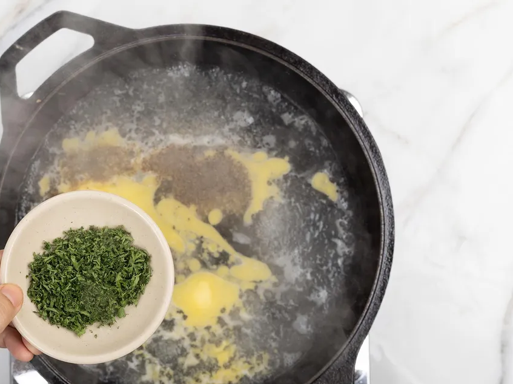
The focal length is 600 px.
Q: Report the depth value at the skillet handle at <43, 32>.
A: 0.435 metres
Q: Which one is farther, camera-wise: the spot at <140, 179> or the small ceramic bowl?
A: the spot at <140, 179>
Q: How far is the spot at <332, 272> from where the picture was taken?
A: 0.499 metres
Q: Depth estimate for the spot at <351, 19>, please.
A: 0.545 metres
